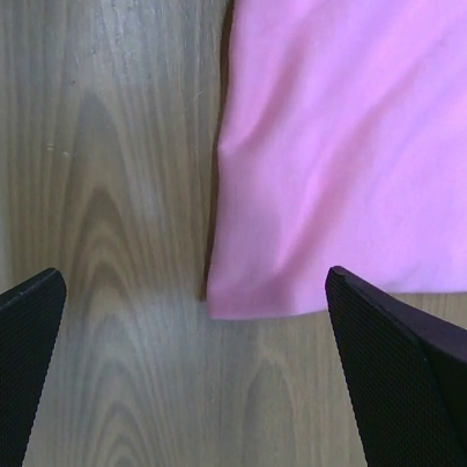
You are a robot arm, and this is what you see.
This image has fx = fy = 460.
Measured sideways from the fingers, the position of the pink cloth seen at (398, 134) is 8.8 cm to the right.
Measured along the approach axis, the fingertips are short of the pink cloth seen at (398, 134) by 7.1 cm.
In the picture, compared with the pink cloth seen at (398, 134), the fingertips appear lower.
